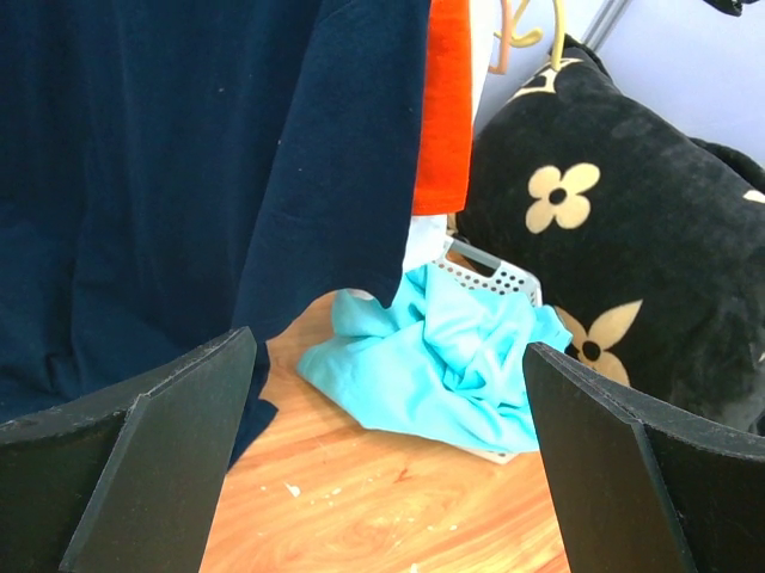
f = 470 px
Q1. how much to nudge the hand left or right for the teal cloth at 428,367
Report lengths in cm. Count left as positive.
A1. -3.6

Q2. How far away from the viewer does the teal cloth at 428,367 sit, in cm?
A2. 46.6

